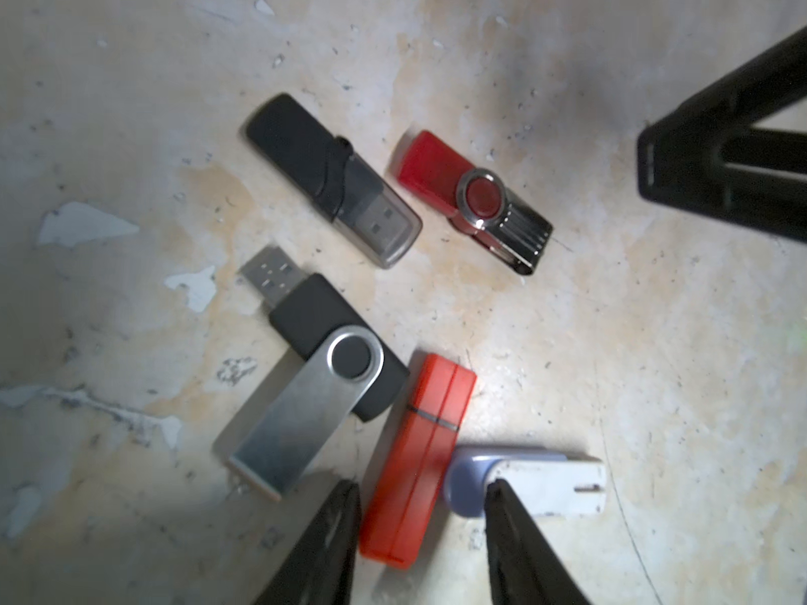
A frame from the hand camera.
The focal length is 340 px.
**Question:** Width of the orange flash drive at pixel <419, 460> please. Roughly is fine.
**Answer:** 16 millimeters

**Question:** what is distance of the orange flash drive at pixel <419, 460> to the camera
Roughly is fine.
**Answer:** 91 millimeters

